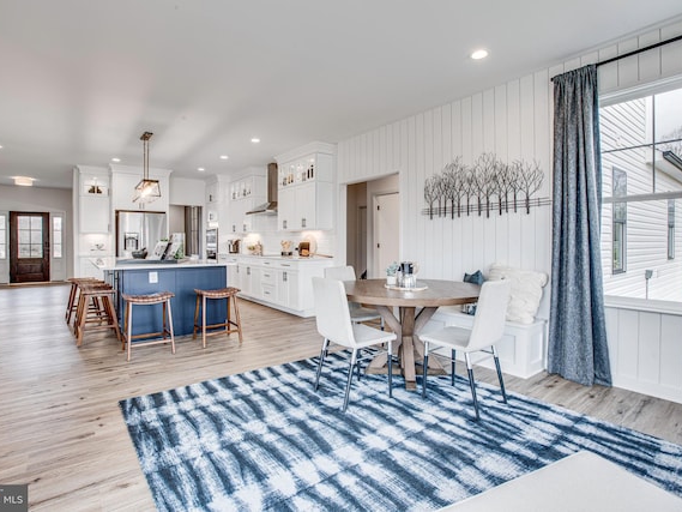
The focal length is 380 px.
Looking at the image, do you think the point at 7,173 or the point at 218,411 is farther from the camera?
the point at 7,173

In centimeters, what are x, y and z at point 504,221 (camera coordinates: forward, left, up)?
(385, -162, 35)

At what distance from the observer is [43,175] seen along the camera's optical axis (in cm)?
857

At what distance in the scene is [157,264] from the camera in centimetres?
480

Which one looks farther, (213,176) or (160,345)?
(213,176)

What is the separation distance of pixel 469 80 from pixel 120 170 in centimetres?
675

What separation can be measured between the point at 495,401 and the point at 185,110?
4.39m

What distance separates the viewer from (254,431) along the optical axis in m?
2.33

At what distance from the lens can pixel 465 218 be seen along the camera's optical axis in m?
4.20

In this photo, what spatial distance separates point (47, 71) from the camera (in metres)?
3.35

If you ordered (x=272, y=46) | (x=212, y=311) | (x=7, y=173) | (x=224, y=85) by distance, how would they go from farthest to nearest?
(x=7, y=173) > (x=212, y=311) > (x=224, y=85) > (x=272, y=46)

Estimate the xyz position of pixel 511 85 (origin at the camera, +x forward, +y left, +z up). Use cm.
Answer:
(378, -166, 167)

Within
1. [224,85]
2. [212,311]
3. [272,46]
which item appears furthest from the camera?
[212,311]

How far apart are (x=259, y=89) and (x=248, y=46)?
0.84 metres

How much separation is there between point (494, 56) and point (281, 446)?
3440 mm

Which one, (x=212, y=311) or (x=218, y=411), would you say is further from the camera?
(x=212, y=311)

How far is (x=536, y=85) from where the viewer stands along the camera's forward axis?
3.60 meters

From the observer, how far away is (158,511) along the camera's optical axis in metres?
1.62

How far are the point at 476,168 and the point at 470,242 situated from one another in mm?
788

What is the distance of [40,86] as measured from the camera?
3.67 meters

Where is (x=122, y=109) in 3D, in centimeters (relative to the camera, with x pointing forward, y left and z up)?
(435, 255, 171)

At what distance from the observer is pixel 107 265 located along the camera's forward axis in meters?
4.46

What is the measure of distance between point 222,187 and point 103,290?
4.68 m
